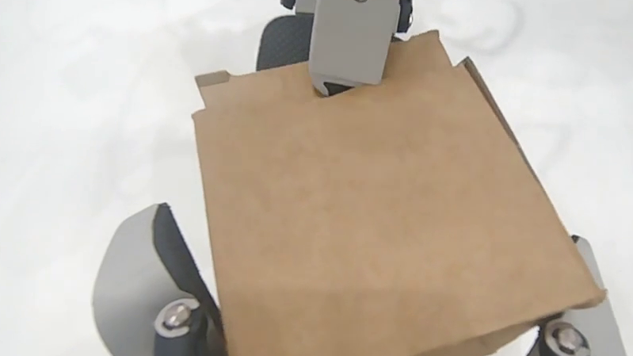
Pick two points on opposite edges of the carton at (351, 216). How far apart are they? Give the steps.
Real span ≈ 7.9 cm
Endpoints: (213, 259), (527, 162)
Span in pixels = √((527 - 213)² + (259 - 162)²) = 329 px
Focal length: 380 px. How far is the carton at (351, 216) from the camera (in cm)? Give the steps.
Distance from the camera = focal length · real span / span in pixels = 380 · 7.9 / 329 = 9.1 cm
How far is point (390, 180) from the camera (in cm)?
9.1
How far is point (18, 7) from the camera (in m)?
0.24
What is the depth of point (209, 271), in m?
0.16
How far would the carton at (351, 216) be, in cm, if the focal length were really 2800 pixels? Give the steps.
Distance from the camera = focal length · real span / span in pixels = 2800 · 7.9 / 329 = 67.2 cm
